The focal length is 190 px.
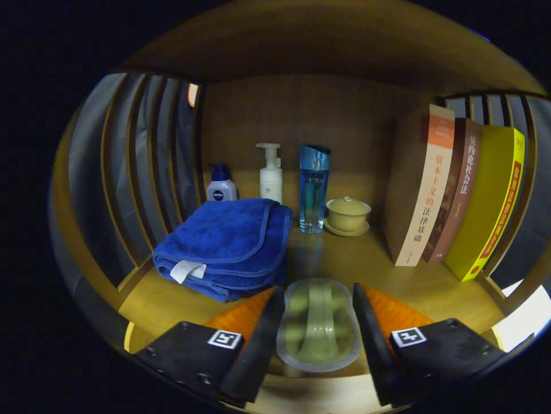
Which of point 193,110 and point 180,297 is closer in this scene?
point 180,297

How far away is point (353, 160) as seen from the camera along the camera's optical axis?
351 mm

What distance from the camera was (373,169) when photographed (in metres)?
0.35

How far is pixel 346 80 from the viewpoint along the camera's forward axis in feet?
0.93

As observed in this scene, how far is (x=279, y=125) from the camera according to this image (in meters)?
0.35

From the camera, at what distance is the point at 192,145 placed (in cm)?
36.2

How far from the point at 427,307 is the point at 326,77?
486 millimetres

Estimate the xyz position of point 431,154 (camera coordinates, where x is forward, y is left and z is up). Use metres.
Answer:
(0.163, -0.185, 0.079)

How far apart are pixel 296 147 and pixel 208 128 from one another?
0.21m

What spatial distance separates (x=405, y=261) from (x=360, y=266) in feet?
0.25

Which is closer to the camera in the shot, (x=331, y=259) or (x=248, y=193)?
(x=331, y=259)

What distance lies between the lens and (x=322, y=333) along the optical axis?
101mm

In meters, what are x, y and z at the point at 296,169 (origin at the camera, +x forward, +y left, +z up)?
(0.378, -0.041, 0.089)

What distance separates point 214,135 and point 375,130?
34.3cm

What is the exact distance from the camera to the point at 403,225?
228 millimetres

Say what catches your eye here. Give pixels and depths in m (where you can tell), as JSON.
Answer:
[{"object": "folded blue towel", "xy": [228, 244], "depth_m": 0.216}, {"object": "saucer", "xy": [354, 233], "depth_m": 0.322}, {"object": "white pump bottle", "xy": [271, 172], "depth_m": 0.355}, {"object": "tall blue glass bottle", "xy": [313, 187]}, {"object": "wooden countertop", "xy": [363, 259], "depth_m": 0.266}, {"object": "small blue-capped bottle", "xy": [221, 187], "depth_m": 0.375}]

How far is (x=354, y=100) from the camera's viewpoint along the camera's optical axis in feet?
0.98

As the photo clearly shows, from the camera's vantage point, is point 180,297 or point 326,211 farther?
point 326,211
